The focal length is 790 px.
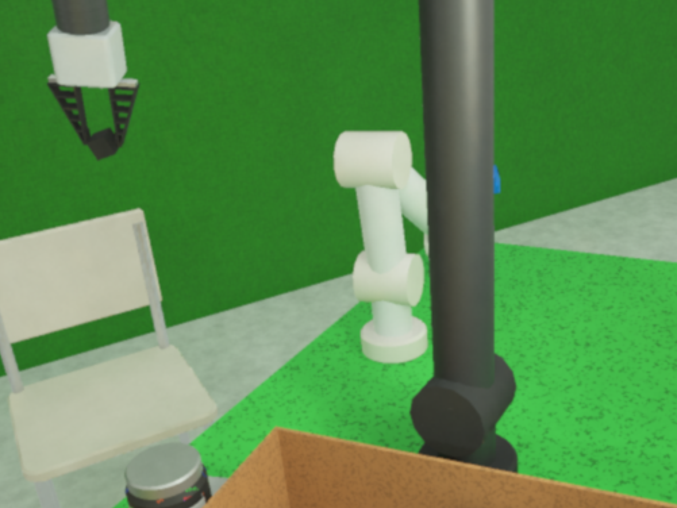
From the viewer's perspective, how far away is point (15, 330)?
1.973m

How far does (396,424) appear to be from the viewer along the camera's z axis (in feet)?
3.290

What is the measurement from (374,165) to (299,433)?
0.381 metres

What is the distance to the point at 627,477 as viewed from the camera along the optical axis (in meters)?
0.862

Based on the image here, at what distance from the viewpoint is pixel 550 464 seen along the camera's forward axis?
897mm

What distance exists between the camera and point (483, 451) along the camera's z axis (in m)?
0.839

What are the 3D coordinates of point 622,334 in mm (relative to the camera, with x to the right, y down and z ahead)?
(418, 119, 1155)

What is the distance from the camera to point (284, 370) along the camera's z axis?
116.1 cm

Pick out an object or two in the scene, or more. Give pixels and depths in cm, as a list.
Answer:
- block (103, 143): 98.9 cm

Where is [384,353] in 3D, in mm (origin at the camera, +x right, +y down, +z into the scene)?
(66, 144, 1138)

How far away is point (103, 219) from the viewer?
1.992 metres

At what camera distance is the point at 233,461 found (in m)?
0.968
